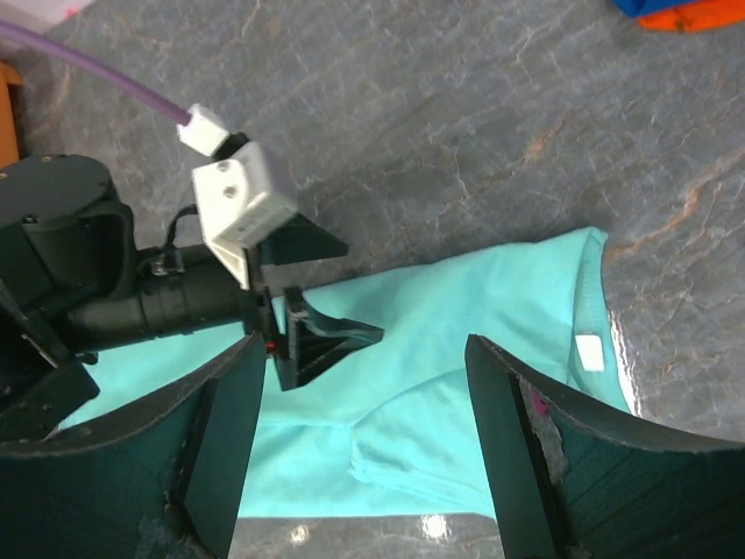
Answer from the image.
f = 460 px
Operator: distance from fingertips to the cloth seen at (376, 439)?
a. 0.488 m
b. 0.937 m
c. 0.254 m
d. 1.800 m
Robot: c. 0.254 m
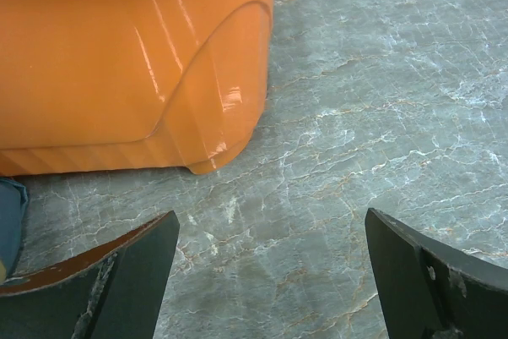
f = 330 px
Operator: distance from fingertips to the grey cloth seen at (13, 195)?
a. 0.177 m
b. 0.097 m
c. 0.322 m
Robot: a. 0.177 m
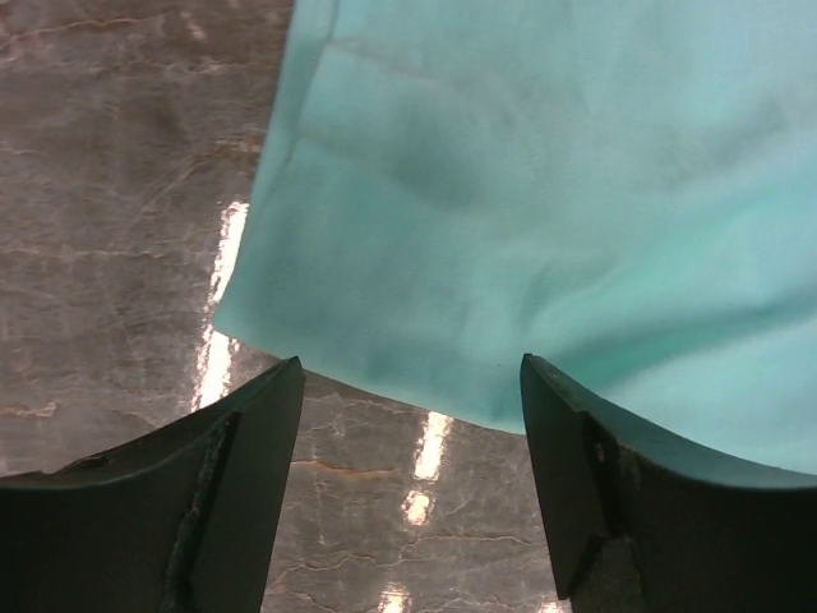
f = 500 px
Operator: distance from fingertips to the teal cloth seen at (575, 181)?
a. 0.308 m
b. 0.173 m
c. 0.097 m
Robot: c. 0.097 m
